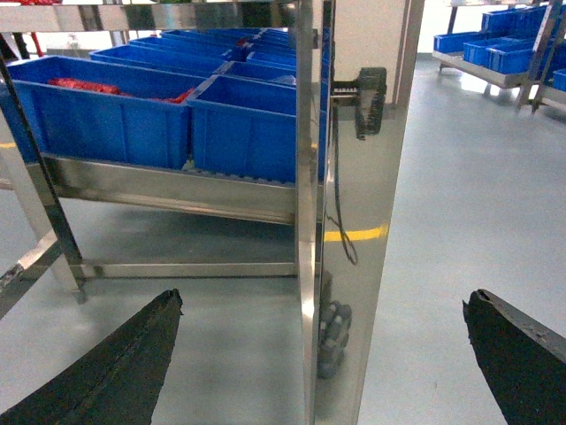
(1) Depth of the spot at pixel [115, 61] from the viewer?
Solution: 1.204 metres
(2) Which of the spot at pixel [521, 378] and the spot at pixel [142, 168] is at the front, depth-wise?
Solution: the spot at pixel [521, 378]
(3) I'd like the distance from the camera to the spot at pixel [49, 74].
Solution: 0.990 metres
